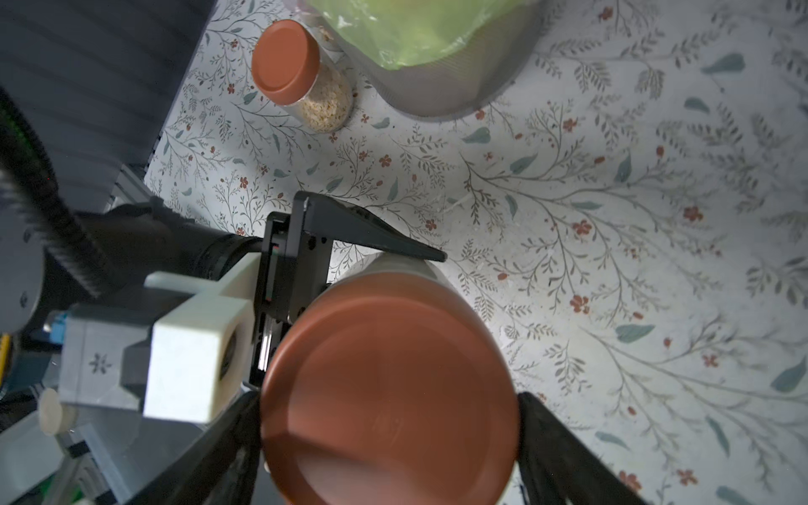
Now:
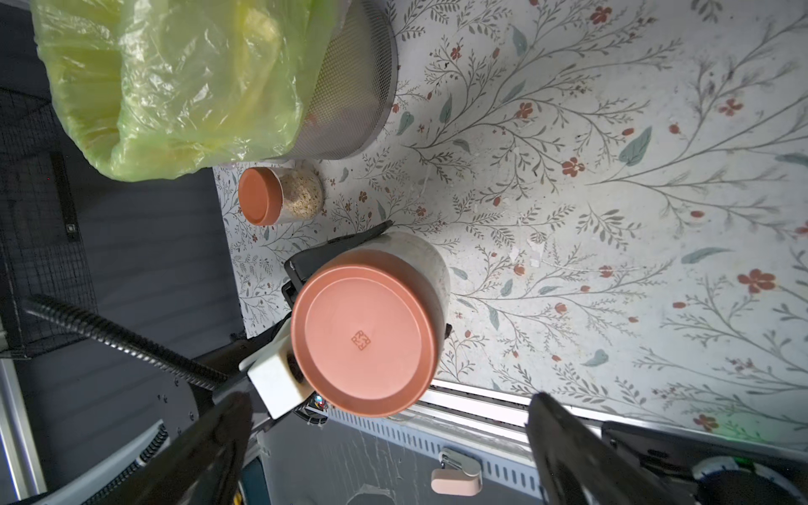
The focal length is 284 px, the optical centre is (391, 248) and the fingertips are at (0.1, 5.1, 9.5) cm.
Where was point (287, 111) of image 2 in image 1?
[435, 36]
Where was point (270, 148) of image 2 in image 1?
[378, 48]
